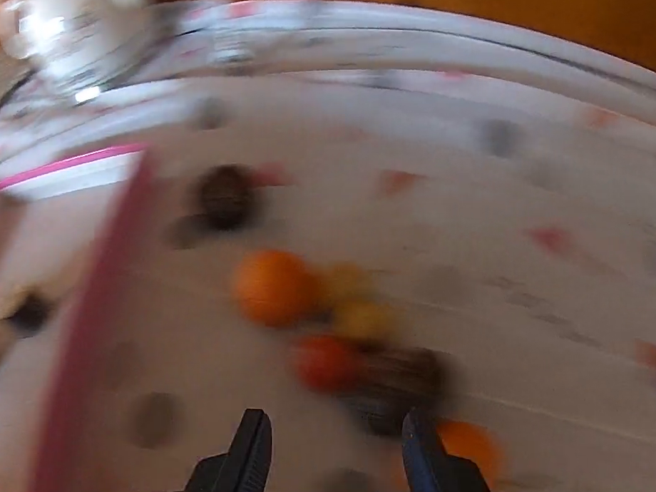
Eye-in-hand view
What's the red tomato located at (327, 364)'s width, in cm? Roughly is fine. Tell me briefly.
Best guess: 3 cm.
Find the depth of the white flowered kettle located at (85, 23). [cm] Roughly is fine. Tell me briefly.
32 cm.
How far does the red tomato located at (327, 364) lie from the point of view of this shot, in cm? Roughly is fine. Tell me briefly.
I'd say 19 cm.
